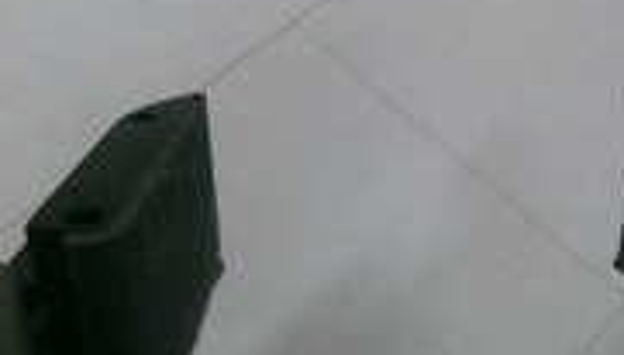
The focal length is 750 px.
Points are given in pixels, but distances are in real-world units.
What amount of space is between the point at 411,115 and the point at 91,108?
0.067m

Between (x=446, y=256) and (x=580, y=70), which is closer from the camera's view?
(x=446, y=256)

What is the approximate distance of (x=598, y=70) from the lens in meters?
0.158

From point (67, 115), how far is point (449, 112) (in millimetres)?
80

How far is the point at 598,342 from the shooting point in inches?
5.01

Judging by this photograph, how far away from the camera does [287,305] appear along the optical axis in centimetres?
13.6

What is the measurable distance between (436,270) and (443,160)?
2.4 centimetres

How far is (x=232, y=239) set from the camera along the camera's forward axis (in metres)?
0.144

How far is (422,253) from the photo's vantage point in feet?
0.457

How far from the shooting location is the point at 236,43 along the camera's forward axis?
0.553 ft

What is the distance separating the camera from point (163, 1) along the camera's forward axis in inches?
6.94

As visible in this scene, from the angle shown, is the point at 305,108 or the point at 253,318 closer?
the point at 253,318

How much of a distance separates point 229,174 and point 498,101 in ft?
0.189

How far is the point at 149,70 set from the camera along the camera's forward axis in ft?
0.544

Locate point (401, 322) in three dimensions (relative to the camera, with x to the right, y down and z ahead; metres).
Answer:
(0.016, 0.026, 0.132)

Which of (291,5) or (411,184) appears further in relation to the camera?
(291,5)

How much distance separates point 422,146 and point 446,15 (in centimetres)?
3.6

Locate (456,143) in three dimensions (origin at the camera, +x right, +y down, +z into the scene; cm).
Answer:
(3.0, -0.7, 15.1)

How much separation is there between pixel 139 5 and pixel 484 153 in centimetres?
8.5

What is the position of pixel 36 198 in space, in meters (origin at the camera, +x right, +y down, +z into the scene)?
(-0.054, 0.004, 0.151)

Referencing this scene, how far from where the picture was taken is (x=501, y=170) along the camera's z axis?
147 millimetres
